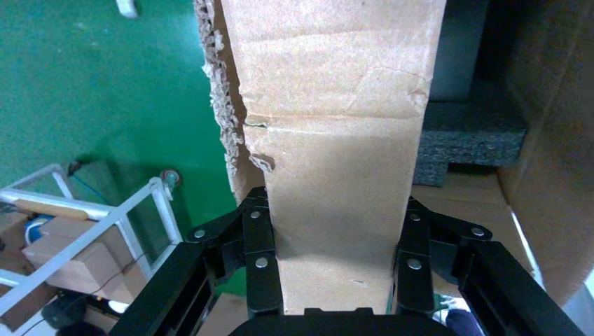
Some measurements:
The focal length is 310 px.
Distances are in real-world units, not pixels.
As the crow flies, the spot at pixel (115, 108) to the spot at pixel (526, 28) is 1.58 metres.
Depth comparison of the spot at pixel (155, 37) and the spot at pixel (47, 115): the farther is the spot at pixel (47, 115).
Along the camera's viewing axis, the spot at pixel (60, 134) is 1.67 metres out.
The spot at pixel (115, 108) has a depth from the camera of 1.44 metres.
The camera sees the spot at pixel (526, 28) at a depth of 0.35 metres.
